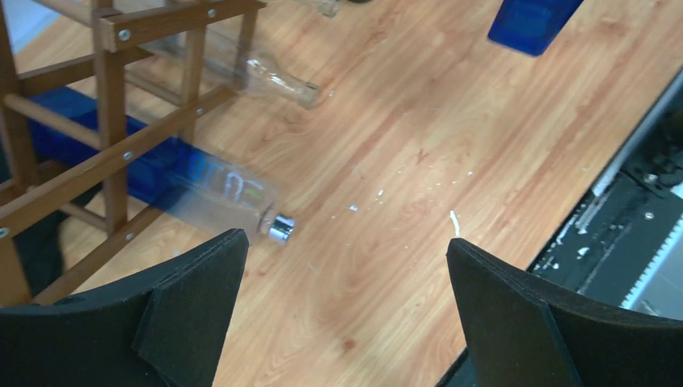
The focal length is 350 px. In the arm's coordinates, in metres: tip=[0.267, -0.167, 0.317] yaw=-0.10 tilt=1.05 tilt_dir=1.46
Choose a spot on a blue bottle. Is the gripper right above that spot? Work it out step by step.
Blue bottle: at (530, 22)
Spot straight below the gripper: (343, 253)
Gap right in the picture ≈ 0.174 m
Gap up in the picture ≈ 0.219 m
Picture right, in the arm's axes = (cos(yaw), sin(yaw)) = (cos(-0.10), sin(-0.10)) = (0.995, -0.100)
Picture up, in the arm's axes = (-sin(yaw), cos(yaw)) = (0.100, 0.995)
Move = gap right × picture right + gap up × picture up = 0.174 × (0.995, -0.100) + 0.219 × (0.100, 0.995) = (0.195, 0.201) m
New position = tip + move = (0.267, -0.167) + (0.195, 0.201) = (0.462, 0.034) m
Distance to move = √(0.195² + 0.201²) = 0.280 m
Lined up (within 0.02 m)? 0.280 ≥ 0.02, so no
